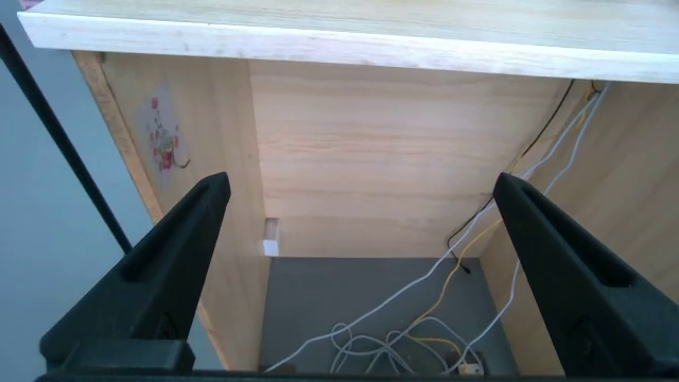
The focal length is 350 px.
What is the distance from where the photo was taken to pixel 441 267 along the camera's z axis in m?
1.152

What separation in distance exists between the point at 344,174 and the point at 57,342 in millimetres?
824

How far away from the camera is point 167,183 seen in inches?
12.92

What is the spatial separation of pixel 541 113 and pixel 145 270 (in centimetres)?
88.8

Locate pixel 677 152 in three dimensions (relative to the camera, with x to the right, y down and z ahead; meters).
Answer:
(0.576, -0.080, 0.584)

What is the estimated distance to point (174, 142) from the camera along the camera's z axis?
34.1 cm

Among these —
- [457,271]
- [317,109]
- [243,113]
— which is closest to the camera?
[243,113]

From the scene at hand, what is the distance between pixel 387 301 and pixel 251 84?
73.5cm

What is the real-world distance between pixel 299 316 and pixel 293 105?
61.0cm

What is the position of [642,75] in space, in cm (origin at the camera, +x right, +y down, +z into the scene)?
(19.9, -8.0, 22.5)

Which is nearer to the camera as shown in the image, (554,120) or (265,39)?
(265,39)

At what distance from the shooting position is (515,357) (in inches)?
39.78

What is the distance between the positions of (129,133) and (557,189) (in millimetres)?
895

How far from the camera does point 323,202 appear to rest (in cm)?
95.2

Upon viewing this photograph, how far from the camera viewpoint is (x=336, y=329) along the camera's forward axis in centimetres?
100.9

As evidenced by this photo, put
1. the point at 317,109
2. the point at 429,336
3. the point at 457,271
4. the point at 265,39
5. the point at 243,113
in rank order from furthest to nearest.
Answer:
the point at 457,271, the point at 429,336, the point at 317,109, the point at 243,113, the point at 265,39

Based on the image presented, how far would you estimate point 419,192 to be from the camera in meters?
0.949

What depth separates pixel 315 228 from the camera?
1.031m

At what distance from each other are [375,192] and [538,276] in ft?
2.738

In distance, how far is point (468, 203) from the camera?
0.993 meters

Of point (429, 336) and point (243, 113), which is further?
point (429, 336)

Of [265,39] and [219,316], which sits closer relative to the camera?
[265,39]

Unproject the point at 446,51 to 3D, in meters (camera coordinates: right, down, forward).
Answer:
(0.066, -0.087, 0.206)
